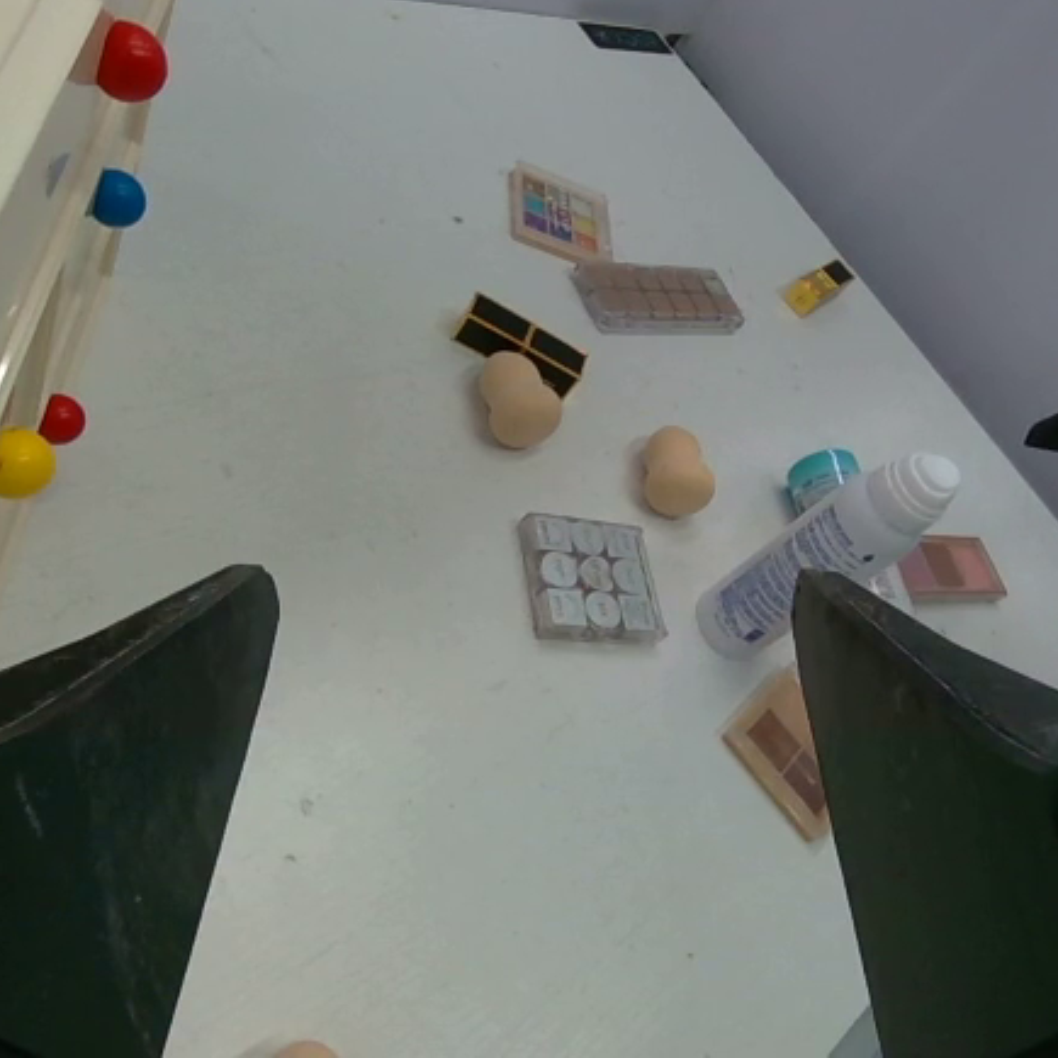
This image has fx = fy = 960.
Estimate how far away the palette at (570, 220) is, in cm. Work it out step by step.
True size: about 7.4 cm
Edge pixels: (512, 198), (610, 235)
Size in pixels = sqrt((610 - 512)^2 + (235 - 198)^2) = 105 px
Distance from the camera = focal length * true size / size in pixels = 960 * 7.4 / 105 = 67.7 cm
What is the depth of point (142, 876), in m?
0.107
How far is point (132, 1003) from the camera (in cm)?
10.5
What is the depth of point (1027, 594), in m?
0.688
